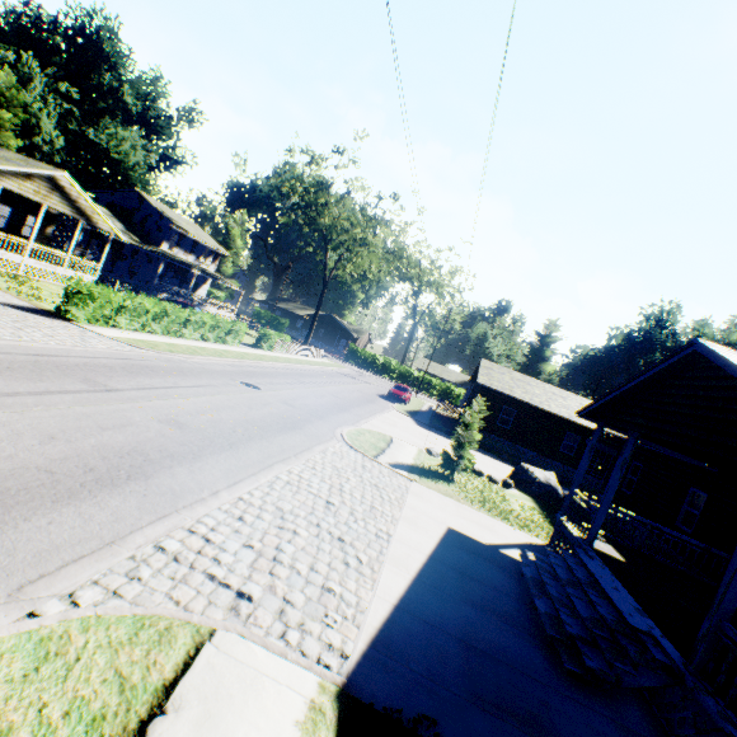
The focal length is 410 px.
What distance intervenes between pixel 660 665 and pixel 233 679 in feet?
22.5

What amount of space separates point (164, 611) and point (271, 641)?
1335mm

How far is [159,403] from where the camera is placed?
12.3 metres

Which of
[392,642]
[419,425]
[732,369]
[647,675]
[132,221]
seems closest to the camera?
[392,642]

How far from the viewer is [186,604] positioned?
5255mm

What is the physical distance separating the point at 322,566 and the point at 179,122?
6887cm

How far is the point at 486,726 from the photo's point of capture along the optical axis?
17.5 feet

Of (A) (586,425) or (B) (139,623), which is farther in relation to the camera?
(A) (586,425)

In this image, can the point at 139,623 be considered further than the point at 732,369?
No

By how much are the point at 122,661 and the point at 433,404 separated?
48200 mm

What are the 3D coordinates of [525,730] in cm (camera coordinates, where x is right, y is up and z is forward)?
(209, -481, 552)

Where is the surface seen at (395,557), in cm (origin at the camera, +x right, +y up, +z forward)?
(59, -401, 876)

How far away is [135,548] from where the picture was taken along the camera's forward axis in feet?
19.4

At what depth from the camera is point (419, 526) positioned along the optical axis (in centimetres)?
1092

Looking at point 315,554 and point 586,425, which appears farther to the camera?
point 586,425

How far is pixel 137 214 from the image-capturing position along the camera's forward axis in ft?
145

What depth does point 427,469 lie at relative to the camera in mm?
17153

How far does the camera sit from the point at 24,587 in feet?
15.2

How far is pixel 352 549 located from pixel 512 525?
323 inches

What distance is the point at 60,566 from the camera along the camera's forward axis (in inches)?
201

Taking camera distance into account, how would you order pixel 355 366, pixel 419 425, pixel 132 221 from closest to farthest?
pixel 419 425
pixel 132 221
pixel 355 366

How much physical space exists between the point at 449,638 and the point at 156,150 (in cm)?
6506

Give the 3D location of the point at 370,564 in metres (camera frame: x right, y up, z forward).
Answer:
(0.04, -3.82, 8.03)
